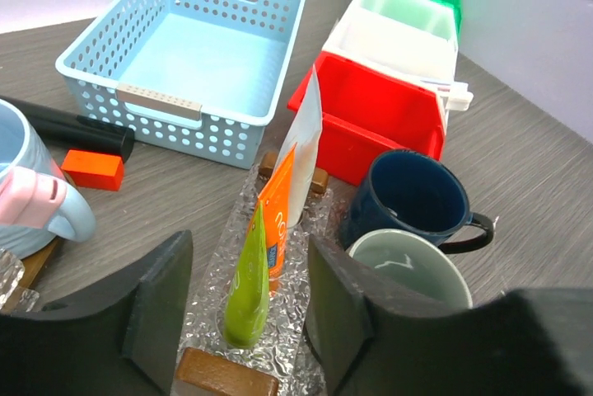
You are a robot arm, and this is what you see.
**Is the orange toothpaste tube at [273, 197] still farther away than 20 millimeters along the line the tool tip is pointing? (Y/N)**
Y

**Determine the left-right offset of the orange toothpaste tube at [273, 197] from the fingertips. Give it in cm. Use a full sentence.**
Measured left/right from the fingertips, the orange toothpaste tube at [273, 197] sits 1.3 centimeters to the right.

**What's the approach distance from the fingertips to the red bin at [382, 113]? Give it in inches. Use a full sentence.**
Depth-wise, along the approach, the red bin at [382, 113] lies in front of the fingers by 11.0 inches.

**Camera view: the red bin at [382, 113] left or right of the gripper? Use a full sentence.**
For alignment with the red bin at [382, 113], the direction of travel is right.

